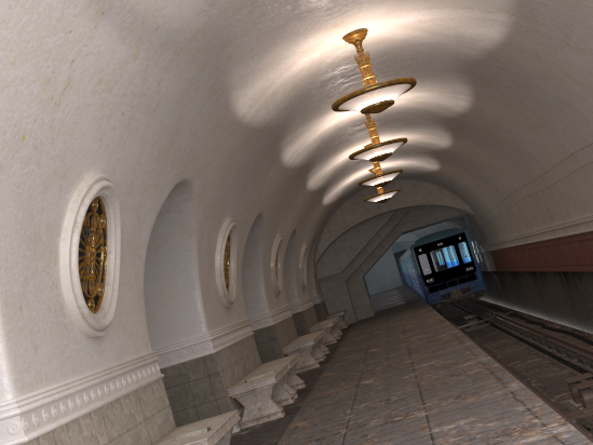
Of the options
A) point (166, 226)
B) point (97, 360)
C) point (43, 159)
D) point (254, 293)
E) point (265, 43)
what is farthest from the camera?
point (254, 293)

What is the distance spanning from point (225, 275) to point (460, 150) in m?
9.20

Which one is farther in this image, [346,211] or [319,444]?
[346,211]

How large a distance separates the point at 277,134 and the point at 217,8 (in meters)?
5.85

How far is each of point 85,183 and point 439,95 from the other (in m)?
9.43

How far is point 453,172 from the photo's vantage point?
2496 cm

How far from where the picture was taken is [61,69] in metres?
5.95

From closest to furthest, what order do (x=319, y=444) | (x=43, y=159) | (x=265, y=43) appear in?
(x=43, y=159)
(x=319, y=444)
(x=265, y=43)

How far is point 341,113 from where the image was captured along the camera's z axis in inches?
614

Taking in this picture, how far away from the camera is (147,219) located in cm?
900

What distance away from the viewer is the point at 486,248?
1228 inches

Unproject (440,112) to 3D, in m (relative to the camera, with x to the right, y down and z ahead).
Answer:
(2.57, -1.96, 17.04)

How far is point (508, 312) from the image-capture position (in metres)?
28.6

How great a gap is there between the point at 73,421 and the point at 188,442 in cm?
119

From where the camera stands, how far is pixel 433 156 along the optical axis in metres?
23.2

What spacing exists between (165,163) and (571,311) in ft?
42.6

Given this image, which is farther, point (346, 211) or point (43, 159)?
point (346, 211)

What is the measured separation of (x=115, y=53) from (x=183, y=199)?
429cm

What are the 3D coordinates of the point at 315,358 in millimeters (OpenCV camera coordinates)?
(382, 2647, 18748)

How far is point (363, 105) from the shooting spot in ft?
35.0

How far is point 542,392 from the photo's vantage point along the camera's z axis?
14551 mm

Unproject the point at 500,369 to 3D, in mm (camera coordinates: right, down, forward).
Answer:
(2105, 1519, 9843)

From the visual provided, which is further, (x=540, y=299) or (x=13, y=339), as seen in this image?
(x=540, y=299)
